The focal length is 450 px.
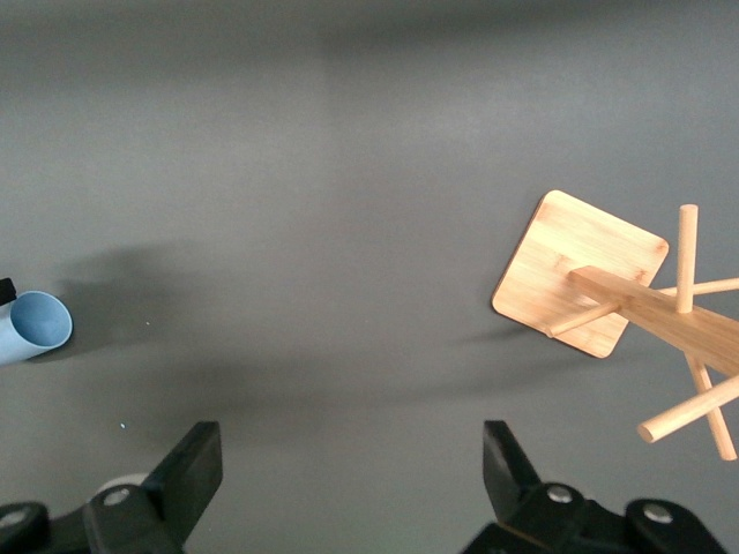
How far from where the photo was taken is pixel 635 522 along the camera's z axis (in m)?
0.09

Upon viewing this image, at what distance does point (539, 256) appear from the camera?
53.8cm

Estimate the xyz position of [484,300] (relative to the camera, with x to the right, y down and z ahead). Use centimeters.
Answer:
(14.0, 2.7, 56.0)

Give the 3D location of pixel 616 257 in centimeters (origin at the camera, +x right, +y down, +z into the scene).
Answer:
(29.1, -2.5, 53.1)

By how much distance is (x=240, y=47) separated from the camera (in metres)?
0.54

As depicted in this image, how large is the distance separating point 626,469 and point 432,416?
0.26 meters

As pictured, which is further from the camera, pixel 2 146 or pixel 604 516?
pixel 2 146

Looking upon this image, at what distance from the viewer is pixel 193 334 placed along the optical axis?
0.59 m

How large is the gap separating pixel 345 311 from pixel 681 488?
0.50 m

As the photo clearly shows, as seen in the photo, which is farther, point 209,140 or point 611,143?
point 209,140

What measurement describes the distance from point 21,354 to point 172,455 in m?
0.57

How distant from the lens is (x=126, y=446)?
628 millimetres

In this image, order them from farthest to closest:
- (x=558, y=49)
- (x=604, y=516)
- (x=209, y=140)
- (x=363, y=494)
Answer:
(x=363, y=494)
(x=209, y=140)
(x=558, y=49)
(x=604, y=516)

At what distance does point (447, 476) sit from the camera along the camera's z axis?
0.60 metres

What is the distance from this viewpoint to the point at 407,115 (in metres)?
0.53

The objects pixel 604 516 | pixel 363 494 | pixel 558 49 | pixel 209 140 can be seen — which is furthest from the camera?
pixel 363 494

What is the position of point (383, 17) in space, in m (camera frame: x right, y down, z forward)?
(0.013, -0.305, 0.519)

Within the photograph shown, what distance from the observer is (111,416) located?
0.62 meters

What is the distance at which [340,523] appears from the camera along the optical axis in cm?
62.2

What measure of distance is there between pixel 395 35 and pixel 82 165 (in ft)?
1.40

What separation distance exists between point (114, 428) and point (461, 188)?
1.892 feet

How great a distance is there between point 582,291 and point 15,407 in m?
0.78
